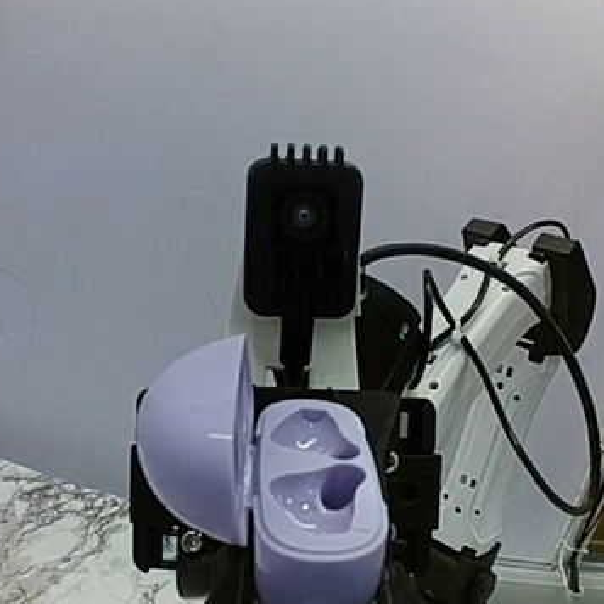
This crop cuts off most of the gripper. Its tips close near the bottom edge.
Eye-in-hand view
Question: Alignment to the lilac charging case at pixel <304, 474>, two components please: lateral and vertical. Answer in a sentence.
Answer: You'd go 0.002 m left and 0.022 m up.

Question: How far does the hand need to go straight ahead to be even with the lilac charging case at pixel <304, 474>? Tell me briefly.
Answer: 0.007 m ahead.

